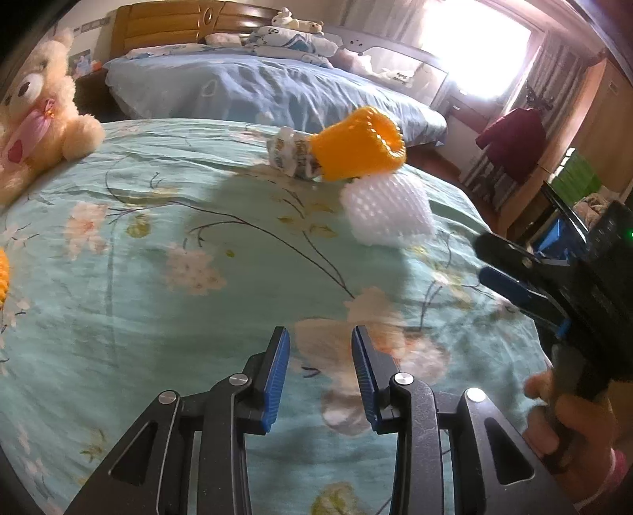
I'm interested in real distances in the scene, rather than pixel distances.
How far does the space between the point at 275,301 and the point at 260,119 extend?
0.402m

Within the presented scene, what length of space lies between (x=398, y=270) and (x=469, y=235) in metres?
0.184

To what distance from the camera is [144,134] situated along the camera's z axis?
26.4 cm

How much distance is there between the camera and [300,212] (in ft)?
0.789

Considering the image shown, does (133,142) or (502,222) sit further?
(502,222)

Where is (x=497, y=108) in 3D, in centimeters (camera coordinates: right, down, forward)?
(172.3, -161.3, 156.3)

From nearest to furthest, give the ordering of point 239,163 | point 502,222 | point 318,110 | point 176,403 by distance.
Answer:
point 176,403 < point 239,163 < point 318,110 < point 502,222

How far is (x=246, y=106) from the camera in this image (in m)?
0.381

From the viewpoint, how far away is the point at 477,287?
263 mm

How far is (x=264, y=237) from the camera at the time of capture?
207 mm

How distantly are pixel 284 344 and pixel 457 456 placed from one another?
3.25 inches

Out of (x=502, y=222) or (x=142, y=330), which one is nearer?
(x=142, y=330)

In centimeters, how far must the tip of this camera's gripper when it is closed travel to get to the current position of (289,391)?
3.9

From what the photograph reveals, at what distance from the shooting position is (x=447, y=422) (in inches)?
2.59

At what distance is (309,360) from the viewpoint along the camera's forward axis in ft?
0.494

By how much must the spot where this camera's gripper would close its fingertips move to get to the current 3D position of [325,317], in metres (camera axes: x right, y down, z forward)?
(0.004, -0.005, 0.044)

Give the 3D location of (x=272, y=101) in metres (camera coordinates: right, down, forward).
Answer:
(-0.097, -0.350, 0.415)

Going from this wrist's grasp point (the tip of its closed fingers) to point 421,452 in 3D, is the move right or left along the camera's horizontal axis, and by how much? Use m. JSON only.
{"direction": "right", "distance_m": 0.026}

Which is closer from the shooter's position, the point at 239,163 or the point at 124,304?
the point at 124,304

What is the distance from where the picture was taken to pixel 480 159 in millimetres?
1808

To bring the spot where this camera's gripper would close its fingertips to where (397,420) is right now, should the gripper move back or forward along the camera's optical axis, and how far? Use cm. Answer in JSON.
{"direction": "back", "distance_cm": 6.2}

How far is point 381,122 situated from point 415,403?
22.1cm

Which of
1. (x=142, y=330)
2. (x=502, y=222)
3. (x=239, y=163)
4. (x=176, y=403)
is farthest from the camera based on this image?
(x=502, y=222)

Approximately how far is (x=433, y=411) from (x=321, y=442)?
9.1 centimetres

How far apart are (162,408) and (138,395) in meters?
0.079

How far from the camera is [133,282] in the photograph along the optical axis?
0.482 ft

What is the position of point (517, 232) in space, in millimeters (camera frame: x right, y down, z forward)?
(1182, -248, 1142)
